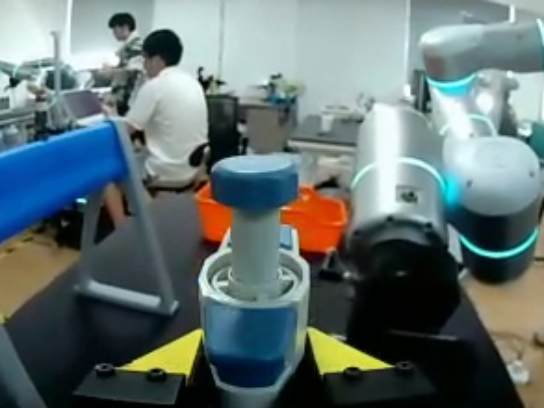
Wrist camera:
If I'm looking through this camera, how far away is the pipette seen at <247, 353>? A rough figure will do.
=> 9 cm
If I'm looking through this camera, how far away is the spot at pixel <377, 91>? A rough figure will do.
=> 517 cm
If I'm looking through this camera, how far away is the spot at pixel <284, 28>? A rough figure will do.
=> 503 cm
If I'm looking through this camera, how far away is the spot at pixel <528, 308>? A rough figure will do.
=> 188 cm
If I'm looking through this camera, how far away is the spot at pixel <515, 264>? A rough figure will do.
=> 37 cm
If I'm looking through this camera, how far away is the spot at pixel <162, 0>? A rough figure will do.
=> 512 cm
